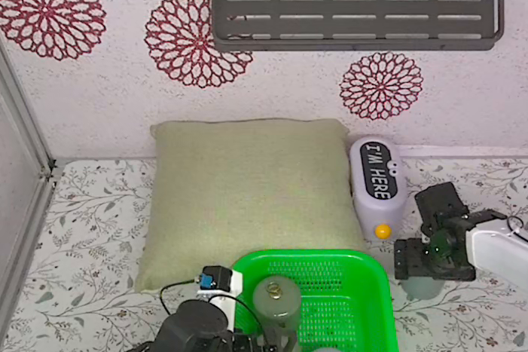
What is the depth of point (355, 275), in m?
0.96
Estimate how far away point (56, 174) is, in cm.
125.8
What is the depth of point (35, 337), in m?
0.97
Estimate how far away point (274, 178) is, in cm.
103.0
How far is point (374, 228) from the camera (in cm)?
105.2
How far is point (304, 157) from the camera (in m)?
1.07
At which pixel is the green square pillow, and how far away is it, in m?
(276, 185), 1.019 m
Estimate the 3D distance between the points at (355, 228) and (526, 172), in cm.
46.0
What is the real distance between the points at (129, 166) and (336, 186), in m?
0.48
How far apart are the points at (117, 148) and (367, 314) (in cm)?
67.3
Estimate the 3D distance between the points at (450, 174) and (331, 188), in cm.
33.7
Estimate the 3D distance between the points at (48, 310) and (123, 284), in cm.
13.7
